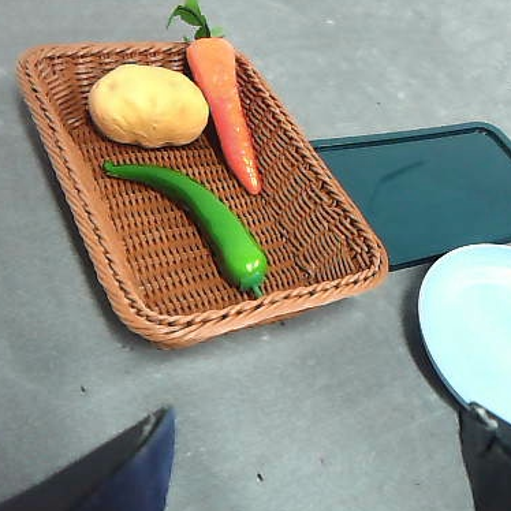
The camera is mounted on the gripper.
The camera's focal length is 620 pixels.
Query: left or right for the carrot located at column 224, row 94
Result: Left.
Query: How far are the gripper fingertips from the yellow-orange oval fruit located at column 148, row 105 in cm? Roughly is fine.
Result: 42 cm.
Query: vertical distance from gripper axis to the carrot located at column 224, row 94 (gripper frame) in cm? Roughly is fine.
Result: 5 cm up.
Query: Tell me if the pepper located at column 231, row 241 is further right than the fingers. Return a boolean.
Result: False
Query: Going 70 cm along the direction the fingers point: short of the carrot located at column 224, row 94 still? Return a boolean.
Result: False
Query: The pepper located at column 231, row 241: how far in front of the fingers, along the direction the hand points in cm? Roughly is fine.
Result: 32 cm.
